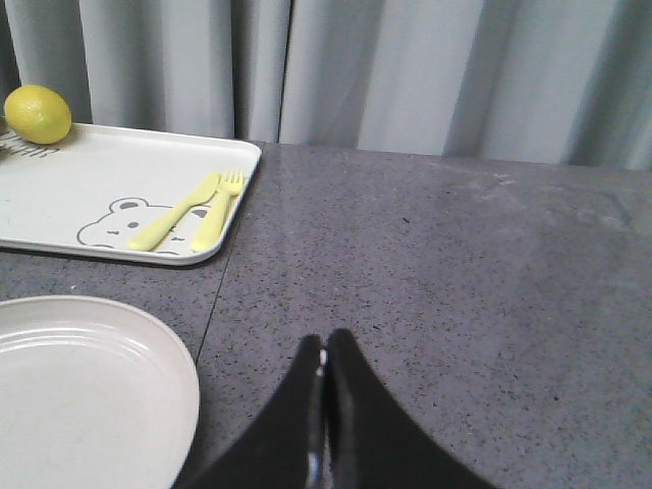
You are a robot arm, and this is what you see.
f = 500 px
- From the camera, how far is the spot at pixel [262, 118] (centimetres)?
- About 67.4 centimeters
- I'm wondering how far the spot at pixel [170, 214] is from the spot at pixel [550, 455]. Measure in centimetres.
- About 36.1 centimeters
- Would you say the spot at pixel [606, 380] lies more than 28 centimeters from where the camera is? True or false?
- True
- I'd like to know which is nearer the camera: the spot at pixel [315, 302] or the spot at pixel [271, 167].
- The spot at pixel [315, 302]
- Which is at a greater distance from the camera, the spot at pixel [170, 214] or the spot at pixel [550, 455]?
- The spot at pixel [170, 214]
- does the camera sit more than 160 centimeters from the spot at pixel [422, 157]
True or false?
- False
